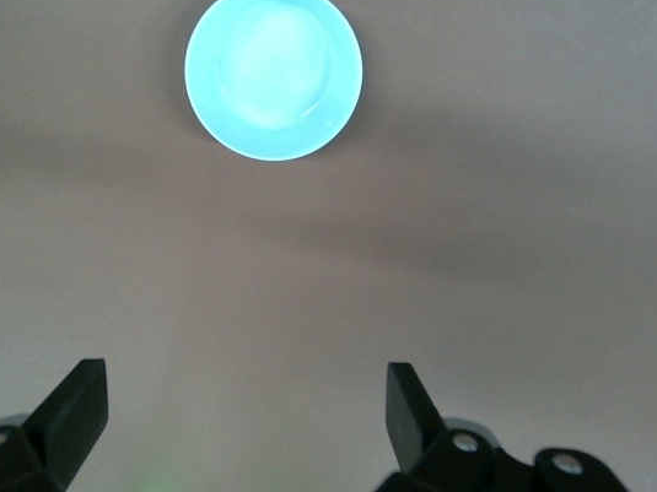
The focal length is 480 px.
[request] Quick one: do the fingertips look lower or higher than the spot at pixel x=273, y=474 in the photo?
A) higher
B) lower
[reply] A
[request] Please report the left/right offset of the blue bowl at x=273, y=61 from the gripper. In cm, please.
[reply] 0.5 cm right
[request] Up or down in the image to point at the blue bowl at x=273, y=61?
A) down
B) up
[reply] B
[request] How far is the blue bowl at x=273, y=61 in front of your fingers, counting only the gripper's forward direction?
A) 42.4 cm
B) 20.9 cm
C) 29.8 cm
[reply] B
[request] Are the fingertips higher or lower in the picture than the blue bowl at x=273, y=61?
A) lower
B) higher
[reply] A
